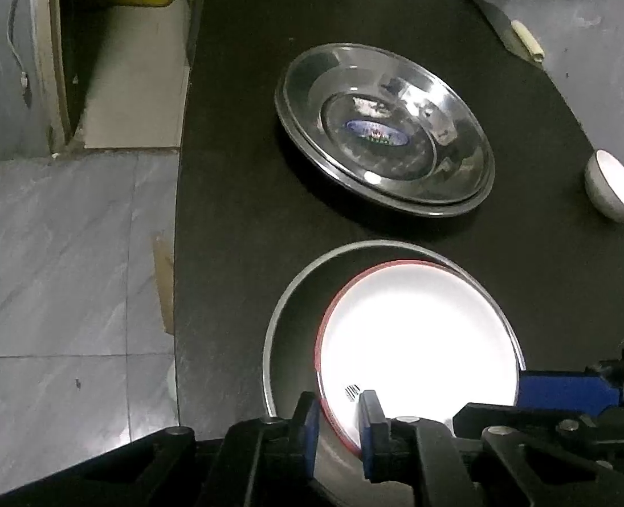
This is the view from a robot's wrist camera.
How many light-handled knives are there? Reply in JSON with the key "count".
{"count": 1}

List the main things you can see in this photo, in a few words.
Metal dishes, white plate, bowl, knife, gripper, dark table

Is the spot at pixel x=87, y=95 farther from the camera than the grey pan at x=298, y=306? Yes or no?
yes

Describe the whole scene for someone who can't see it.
A dark tabletop holds several pieces of kitchenware, seen from above, with black gripper parts reaching in from the bottom. Shiny and dull metal dishes sit near the middle, and other items lie toward the right side. Grey floor tiles show on the left.

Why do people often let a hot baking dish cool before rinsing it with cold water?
A sudden change in temperature can crack or warp the dish.

